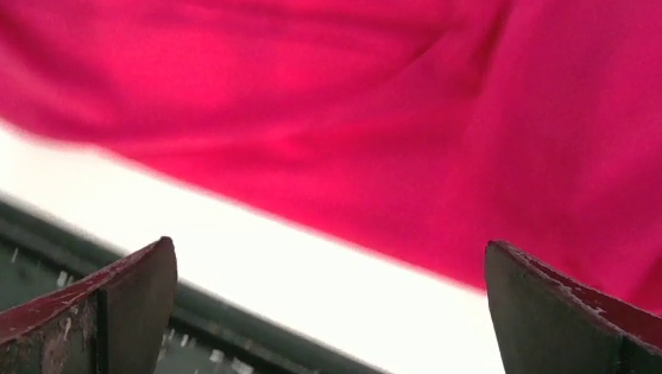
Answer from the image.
**Question:** From where this photo was taken, how far away is the spot at 521,107? (in cm) Tell me briefly.
**Answer:** From the viewpoint of this photo, the spot at 521,107 is 20.4 cm away.

**Question:** Give me the range from the camera to the spot at 342,363. (in cm) Tell me briefly.
**Answer:** The spot at 342,363 sits 28.0 cm from the camera.

**Question:** From where the camera sits, does the spot at 498,276 lie nearer than the spot at 449,207?
**Answer:** Yes

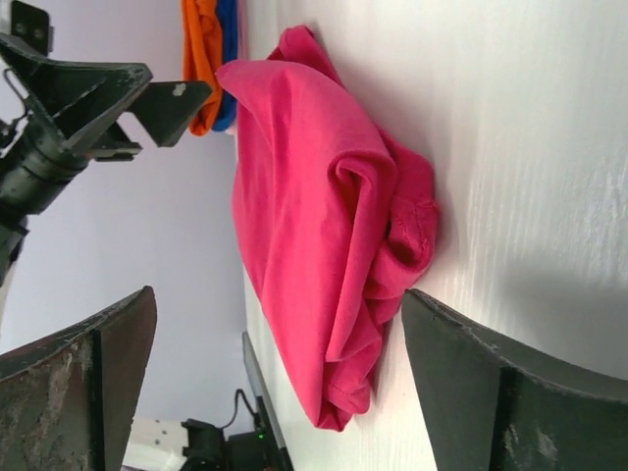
**Question:** From where this photo was taken, how far away is the spot at 588,160? (in cm) Tell me briefly.
**Answer:** From the viewpoint of this photo, the spot at 588,160 is 10.8 cm away.

**Question:** Give me the range from the camera to the spot at 456,242. (in cm) Tell me briefly.
**Answer:** The spot at 456,242 sits 16.2 cm from the camera.

**Question:** From where the camera sits, does the spot at 214,98 lie nearer than the spot at 142,103?
**Answer:** No

